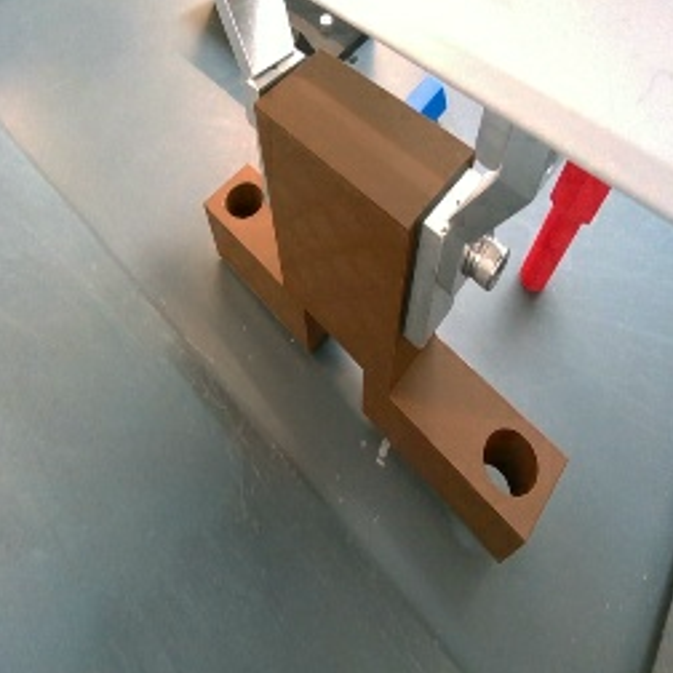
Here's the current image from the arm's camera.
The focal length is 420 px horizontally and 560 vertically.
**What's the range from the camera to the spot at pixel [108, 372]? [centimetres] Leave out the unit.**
16.2

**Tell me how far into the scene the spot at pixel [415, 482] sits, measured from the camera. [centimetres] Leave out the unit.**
19.0

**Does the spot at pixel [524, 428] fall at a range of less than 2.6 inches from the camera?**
no

